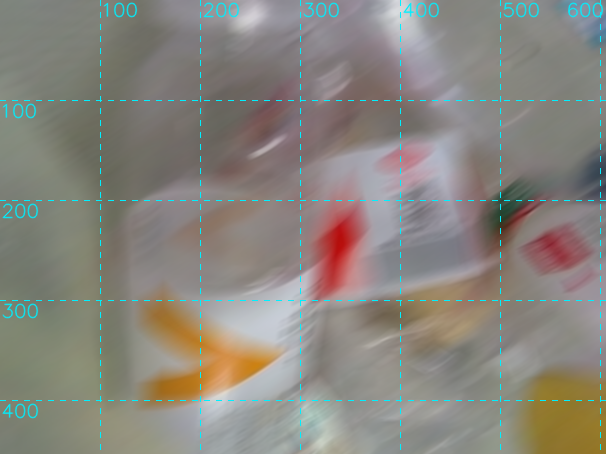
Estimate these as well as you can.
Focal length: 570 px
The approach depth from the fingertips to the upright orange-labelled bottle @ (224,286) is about 2.2 inches.
